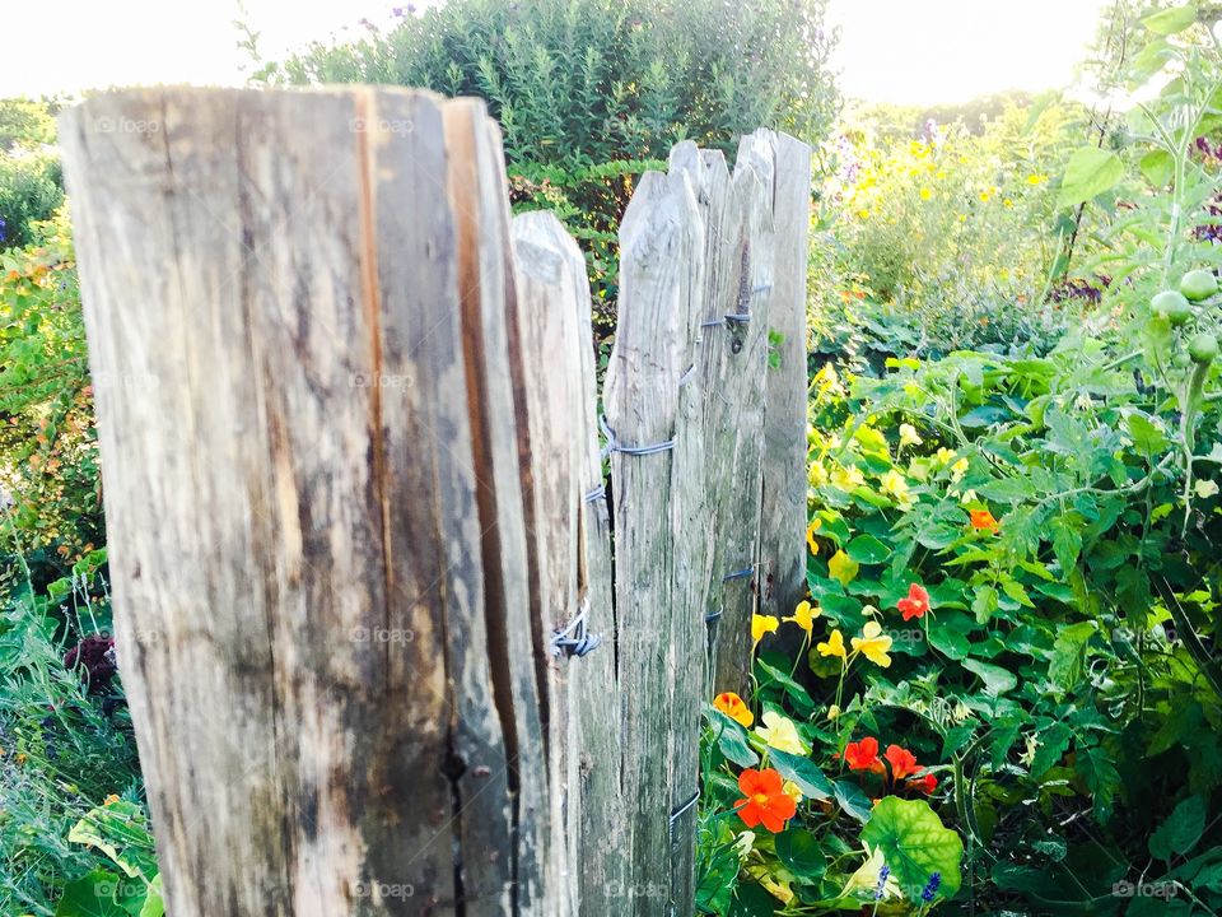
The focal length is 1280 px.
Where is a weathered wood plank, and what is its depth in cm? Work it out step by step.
Location: (787, 382)
Opposite edges: (779, 611), (791, 138)
Span in pixels = sqrt((791 - 779)^2 + (611 - 138)^2) = 473 px
Real span ≈ 75.0 cm
Distance = focal length * real span / span in pixels = 1280 * 75.0 / 473 = 203.0 cm
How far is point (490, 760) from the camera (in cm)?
97.6
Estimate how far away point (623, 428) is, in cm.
139.4
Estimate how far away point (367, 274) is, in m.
0.91
